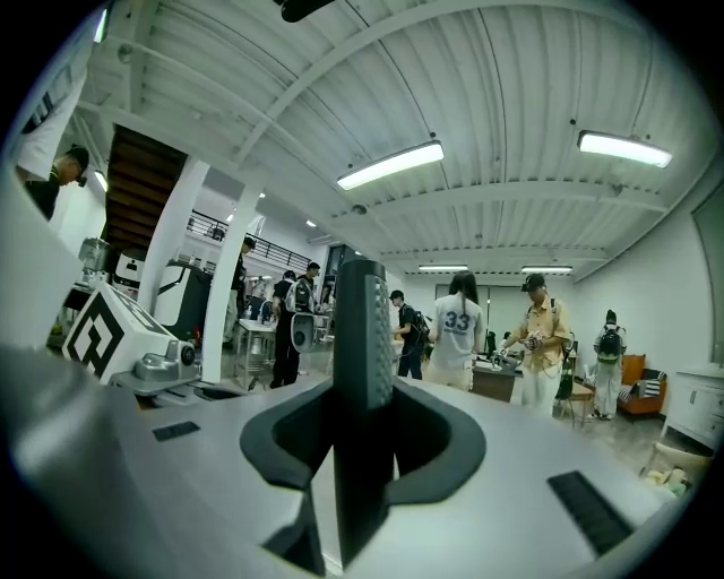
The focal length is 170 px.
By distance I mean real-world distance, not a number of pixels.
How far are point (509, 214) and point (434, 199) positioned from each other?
1.291 m

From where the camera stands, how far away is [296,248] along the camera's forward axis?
587.1 cm

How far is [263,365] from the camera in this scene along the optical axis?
2.302 meters

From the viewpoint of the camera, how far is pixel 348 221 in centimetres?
298.8

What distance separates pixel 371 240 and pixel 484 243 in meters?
2.522

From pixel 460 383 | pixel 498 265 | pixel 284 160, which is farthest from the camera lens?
pixel 498 265

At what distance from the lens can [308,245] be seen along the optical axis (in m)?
6.146

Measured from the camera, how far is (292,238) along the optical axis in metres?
5.757

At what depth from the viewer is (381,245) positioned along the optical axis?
424.2 centimetres

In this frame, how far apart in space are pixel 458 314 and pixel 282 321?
1.723 meters

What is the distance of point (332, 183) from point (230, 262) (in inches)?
69.47

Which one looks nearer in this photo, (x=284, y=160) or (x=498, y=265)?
(x=284, y=160)

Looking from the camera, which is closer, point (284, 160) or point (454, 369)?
point (454, 369)

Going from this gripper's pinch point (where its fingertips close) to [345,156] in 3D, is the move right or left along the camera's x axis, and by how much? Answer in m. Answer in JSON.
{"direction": "left", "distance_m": 0.217}

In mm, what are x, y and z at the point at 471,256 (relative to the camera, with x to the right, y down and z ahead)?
(2384, -789, 3426)

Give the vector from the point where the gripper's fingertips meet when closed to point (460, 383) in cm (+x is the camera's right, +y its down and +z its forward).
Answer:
(65.4, 56.7, 87.1)

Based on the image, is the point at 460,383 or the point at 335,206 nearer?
the point at 460,383

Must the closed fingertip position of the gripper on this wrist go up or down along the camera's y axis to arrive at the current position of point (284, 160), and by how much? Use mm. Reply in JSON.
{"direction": "up", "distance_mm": 1788}

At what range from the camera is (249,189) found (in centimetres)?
189.4

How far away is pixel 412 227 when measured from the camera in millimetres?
3134

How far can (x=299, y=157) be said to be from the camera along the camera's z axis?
1777mm

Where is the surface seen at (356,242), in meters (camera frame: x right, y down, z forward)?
(-0.169, -1.127, 3.856)

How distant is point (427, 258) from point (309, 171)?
3.199 meters

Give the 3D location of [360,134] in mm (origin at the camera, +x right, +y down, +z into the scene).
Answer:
(-41, -1634, 1406)

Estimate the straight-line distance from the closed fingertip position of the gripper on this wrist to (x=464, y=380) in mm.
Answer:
1233

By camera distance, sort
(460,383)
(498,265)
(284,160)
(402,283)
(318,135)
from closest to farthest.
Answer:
1. (460,383)
2. (318,135)
3. (284,160)
4. (498,265)
5. (402,283)

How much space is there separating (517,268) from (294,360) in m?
5.286
